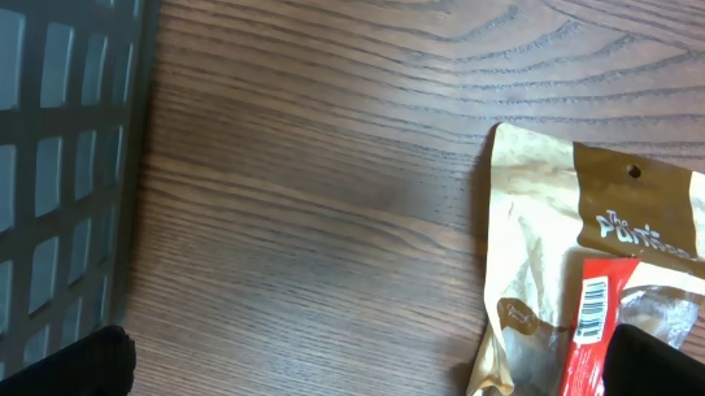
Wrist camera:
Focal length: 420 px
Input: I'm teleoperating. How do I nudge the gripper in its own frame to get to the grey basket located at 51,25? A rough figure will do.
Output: left by 10 cm, up by 6 cm, forward by 7 cm
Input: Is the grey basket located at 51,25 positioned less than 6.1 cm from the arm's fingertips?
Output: no
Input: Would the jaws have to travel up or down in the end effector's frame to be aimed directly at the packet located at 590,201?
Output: down
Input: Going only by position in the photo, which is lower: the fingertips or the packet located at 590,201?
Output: the fingertips
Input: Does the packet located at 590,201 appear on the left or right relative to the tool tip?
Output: right
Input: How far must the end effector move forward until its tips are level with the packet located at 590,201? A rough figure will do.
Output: about 12 cm
